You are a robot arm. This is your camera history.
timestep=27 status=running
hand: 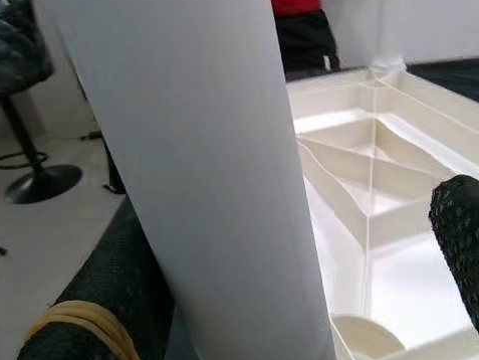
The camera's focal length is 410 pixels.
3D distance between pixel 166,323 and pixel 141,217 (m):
0.02
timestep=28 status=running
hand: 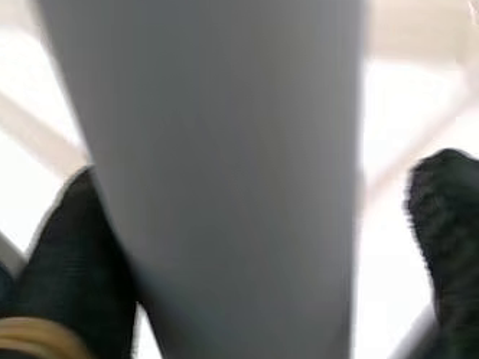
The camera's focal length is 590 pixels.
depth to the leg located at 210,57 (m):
0.06
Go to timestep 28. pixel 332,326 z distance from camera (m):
0.09
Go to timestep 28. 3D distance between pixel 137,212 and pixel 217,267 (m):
0.01
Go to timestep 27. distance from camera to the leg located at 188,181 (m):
0.06
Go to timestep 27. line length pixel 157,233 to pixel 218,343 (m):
0.03
